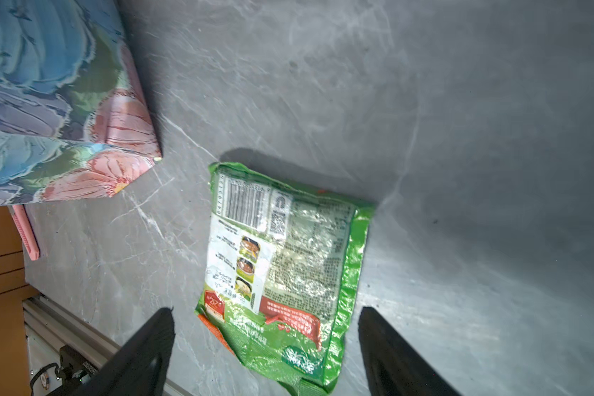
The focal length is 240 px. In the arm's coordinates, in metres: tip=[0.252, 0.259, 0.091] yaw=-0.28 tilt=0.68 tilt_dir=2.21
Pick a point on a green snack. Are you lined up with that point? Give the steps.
Green snack: at (288, 235)
Going straight down, the gripper lands at: (318, 263)
Error right in the image ≈ -0.021 m
Error up in the image ≈ 0.014 m
Image right, in the arm's axes = (cos(yaw), sin(yaw)) = (cos(-0.28), sin(-0.28)) = (0.961, -0.276)
Image up, in the arm's axes = (-sin(yaw), cos(yaw)) = (0.276, 0.961)
Move = error right × image right + error up × image up = -0.021 × (0.961, -0.276) + 0.014 × (0.276, 0.961) = (-0.016, 0.019) m
New position = tip + move = (0.252, 0.259) + (-0.016, 0.019) = (0.236, 0.278) m
Distance to move = √((-0.016)² + 0.019²) = 0.025 m
Lined up (within 0.02 m)? 0.025 ≥ 0.02, so no
